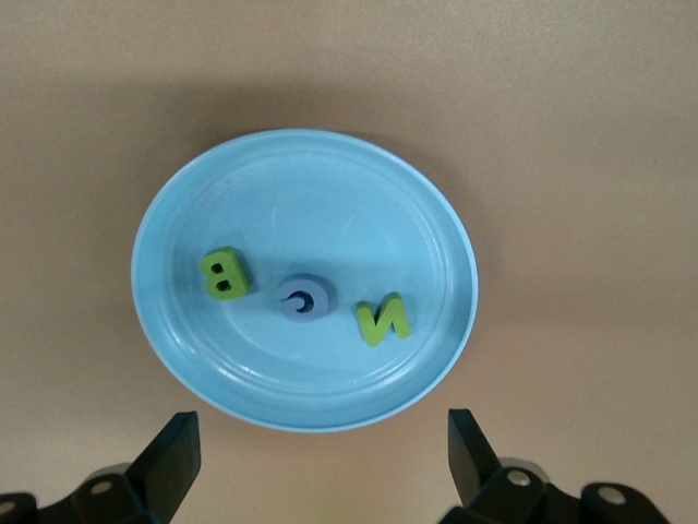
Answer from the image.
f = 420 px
Edge to edge, how wide is the blue plate near 307,197 in inches? Answer: 7.6
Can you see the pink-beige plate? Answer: no
